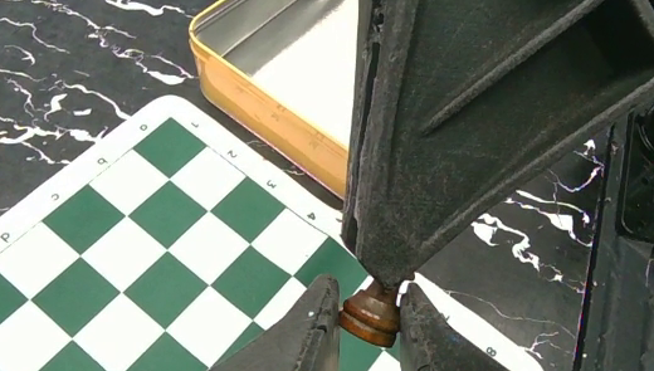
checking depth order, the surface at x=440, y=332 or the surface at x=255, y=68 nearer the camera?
the surface at x=440, y=332
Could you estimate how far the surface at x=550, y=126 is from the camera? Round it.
12 cm
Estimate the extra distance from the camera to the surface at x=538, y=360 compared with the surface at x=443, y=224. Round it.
21 cm
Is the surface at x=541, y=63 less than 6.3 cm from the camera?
no
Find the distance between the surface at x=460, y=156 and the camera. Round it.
12 cm
